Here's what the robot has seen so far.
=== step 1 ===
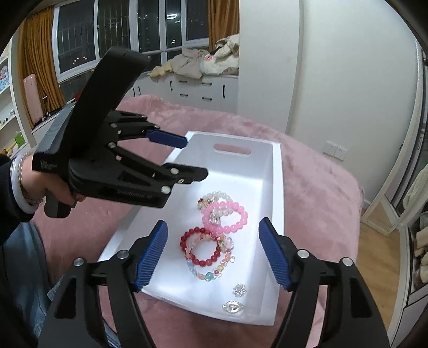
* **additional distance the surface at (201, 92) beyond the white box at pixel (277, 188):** 54.2 inches
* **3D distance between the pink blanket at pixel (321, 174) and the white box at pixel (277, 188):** 9.0 inches
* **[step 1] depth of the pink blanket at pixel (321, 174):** 13.5 inches
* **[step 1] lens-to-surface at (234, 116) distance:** 23.0 inches
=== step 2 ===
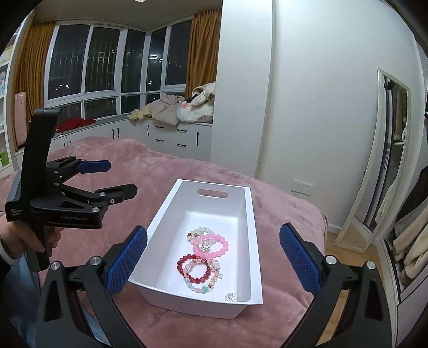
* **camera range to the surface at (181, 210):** 15.9 inches
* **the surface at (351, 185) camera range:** 36.5 inches
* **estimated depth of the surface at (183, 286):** 9.8 inches
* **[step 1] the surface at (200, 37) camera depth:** 65.5 inches
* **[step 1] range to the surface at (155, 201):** 4.9 inches
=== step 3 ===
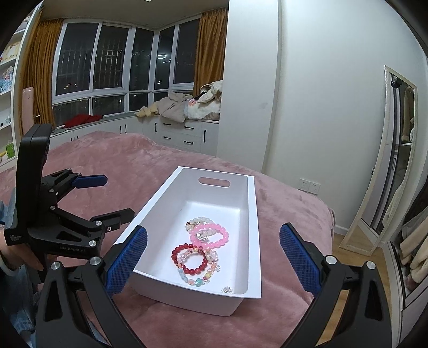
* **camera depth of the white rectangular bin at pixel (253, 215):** 9.8 inches
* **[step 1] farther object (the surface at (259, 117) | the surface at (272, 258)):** The surface at (259, 117)
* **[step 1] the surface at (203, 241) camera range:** 9.9 inches
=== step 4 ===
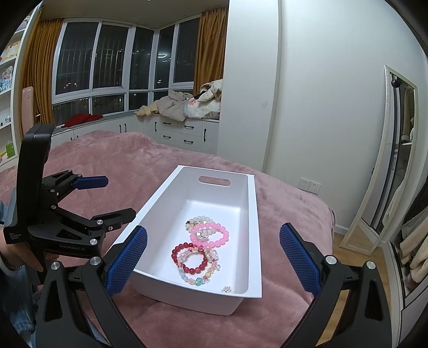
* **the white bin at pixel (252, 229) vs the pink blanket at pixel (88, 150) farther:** The pink blanket
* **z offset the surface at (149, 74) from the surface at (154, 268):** 88.0 inches
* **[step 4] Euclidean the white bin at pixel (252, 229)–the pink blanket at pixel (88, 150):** 31.5 inches
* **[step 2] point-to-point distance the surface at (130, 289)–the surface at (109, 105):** 112.3 inches
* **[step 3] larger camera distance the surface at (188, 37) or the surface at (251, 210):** The surface at (188, 37)
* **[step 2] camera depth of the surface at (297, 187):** 46.1 inches
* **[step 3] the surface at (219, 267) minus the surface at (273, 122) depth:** -31.2 inches
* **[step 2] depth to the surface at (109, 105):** 84.1 inches
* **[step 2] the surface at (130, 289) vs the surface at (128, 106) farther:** The surface at (128, 106)
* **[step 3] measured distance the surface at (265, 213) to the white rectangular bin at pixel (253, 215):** 6.1 inches
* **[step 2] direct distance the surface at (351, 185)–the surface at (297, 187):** 18.5 inches
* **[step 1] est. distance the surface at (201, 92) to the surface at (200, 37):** 41.4 inches
